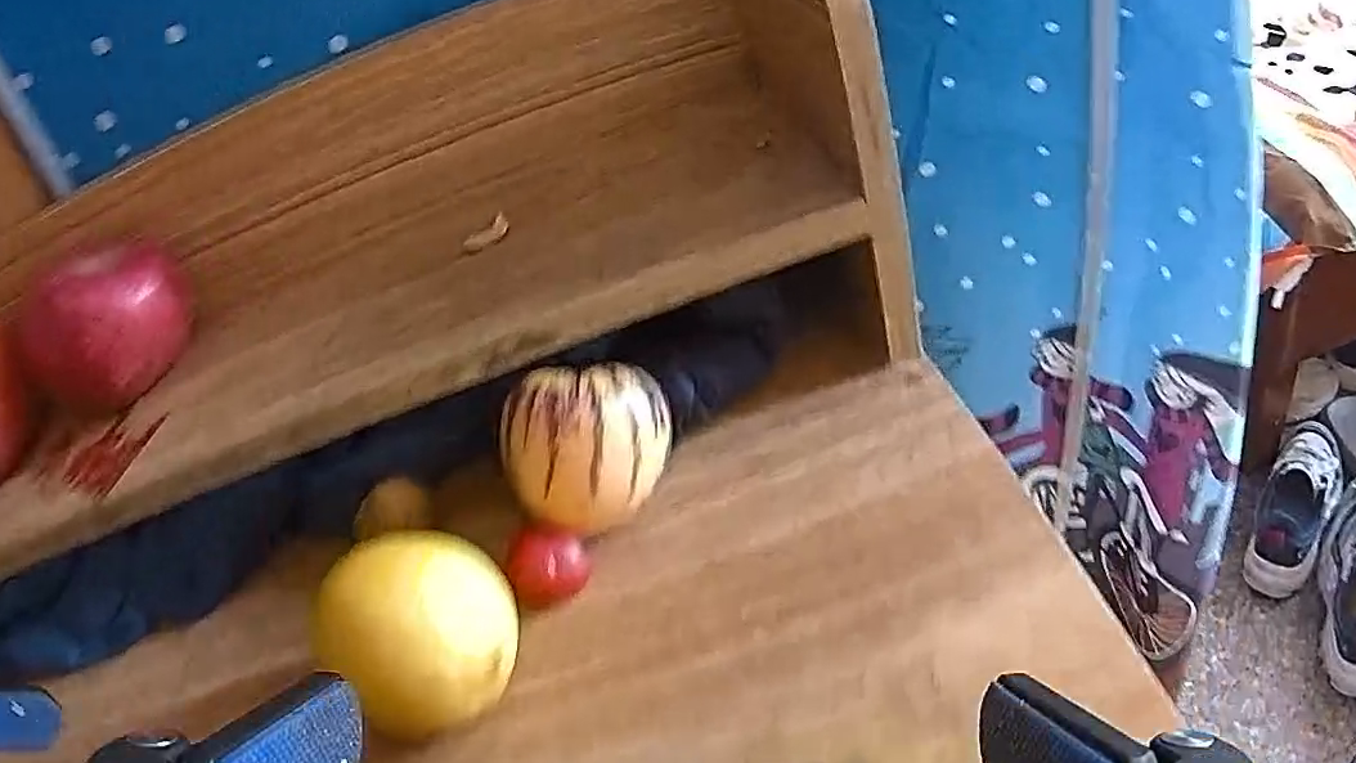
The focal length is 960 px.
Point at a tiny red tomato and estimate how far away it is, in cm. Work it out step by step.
Location: (547, 565)
Edge pixels: (533, 524), (561, 601)
Size in pixels = sqrt((561 - 533)^2 + (601 - 524)^2) = 82 px
Real size ≈ 2.5 cm
Distance from the camera = focal length * real size / size in pixels = 960 * 2.5 / 82 = 29.3 cm
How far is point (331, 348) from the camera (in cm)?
30.7
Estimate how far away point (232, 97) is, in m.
0.321
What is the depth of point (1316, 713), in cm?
85.6
